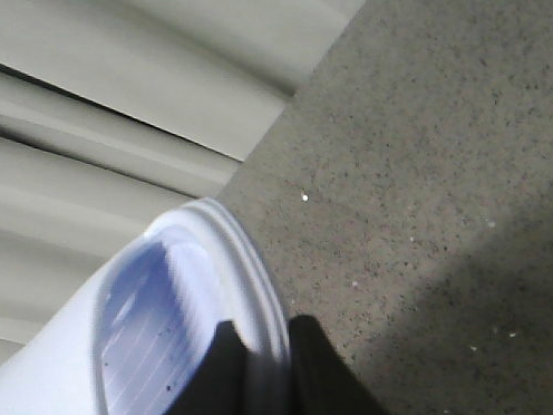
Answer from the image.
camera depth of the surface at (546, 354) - 258 millimeters
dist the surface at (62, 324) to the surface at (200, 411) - 112 millimeters
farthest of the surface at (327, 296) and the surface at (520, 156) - the surface at (327, 296)
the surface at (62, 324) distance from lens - 175 millimeters
